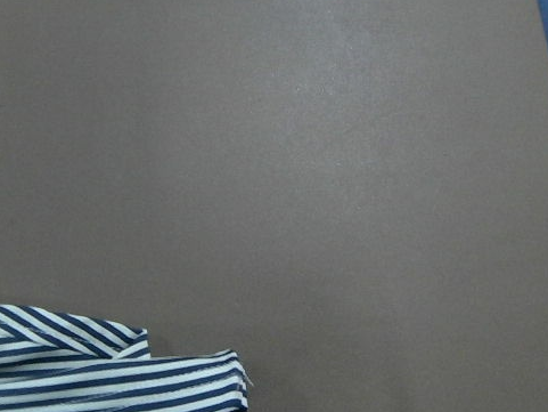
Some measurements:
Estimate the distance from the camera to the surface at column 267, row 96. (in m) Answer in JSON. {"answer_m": 0.297}
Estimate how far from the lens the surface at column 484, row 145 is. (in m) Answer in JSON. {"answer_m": 0.294}
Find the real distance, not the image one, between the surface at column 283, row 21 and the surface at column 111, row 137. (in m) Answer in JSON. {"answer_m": 0.122}
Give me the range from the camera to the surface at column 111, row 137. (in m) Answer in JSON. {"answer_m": 0.286}
